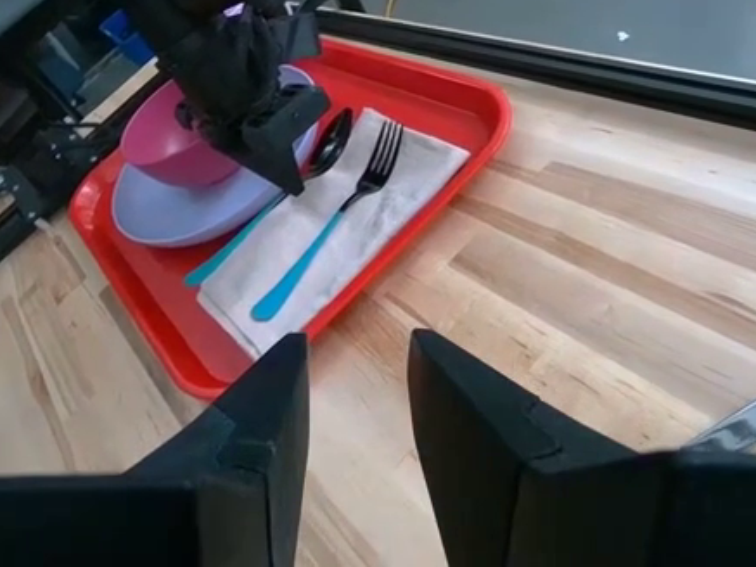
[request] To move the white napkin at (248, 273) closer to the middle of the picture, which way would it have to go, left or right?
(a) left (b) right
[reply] b
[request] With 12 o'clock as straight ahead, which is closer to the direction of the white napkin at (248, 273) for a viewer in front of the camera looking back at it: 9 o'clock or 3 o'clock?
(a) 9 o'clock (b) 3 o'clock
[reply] b
